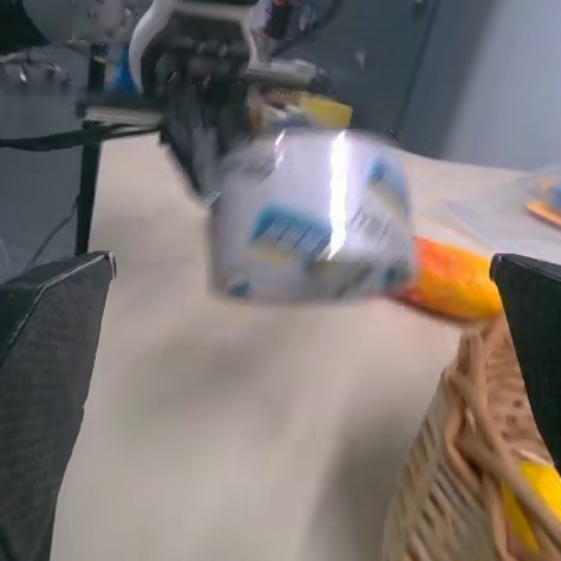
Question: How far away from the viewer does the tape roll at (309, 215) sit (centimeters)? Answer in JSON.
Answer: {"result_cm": 18.4}

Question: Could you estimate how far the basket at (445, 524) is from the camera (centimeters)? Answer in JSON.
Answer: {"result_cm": 16.9}

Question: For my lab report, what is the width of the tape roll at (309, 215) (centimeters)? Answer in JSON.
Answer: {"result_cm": 7.3}

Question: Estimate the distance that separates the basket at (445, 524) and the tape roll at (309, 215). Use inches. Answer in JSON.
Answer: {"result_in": 4.2}

